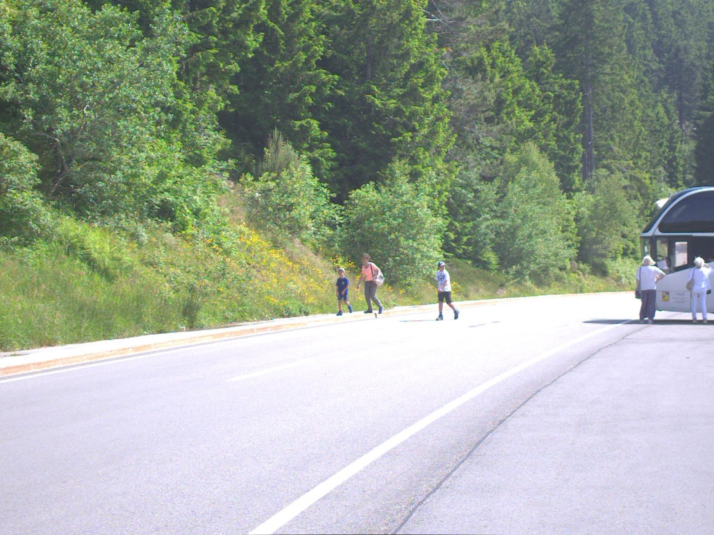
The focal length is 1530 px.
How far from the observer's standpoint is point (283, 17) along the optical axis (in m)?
63.2

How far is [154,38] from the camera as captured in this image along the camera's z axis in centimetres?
4503

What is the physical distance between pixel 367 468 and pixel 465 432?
229 cm

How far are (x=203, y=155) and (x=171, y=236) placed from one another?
5632 mm

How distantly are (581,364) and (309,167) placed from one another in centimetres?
3085

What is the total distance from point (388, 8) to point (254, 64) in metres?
6.63

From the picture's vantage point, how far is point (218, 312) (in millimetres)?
37190

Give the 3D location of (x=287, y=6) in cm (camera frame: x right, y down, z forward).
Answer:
(-289, -1077, 6329)

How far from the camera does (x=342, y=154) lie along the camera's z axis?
63534mm

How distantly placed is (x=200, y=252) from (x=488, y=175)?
36529 mm

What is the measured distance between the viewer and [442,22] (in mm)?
79864

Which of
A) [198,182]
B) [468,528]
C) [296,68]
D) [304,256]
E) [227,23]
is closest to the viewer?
[468,528]

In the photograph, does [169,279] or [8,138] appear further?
[169,279]

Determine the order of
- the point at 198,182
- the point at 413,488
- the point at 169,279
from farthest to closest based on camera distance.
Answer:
the point at 198,182
the point at 169,279
the point at 413,488

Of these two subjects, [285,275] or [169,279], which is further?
[285,275]

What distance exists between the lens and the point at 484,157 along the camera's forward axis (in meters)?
78.8

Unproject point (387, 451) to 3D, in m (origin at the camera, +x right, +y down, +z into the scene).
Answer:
(0.23, 1.41, 11.81)

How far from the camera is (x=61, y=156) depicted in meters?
38.4

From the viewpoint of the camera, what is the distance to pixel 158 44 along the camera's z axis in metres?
39.2

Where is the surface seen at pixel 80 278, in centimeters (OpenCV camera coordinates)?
(-583, 23, 3226)

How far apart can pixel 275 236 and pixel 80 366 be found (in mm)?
26625

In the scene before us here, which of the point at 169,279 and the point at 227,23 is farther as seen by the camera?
the point at 227,23

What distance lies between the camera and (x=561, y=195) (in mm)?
78600
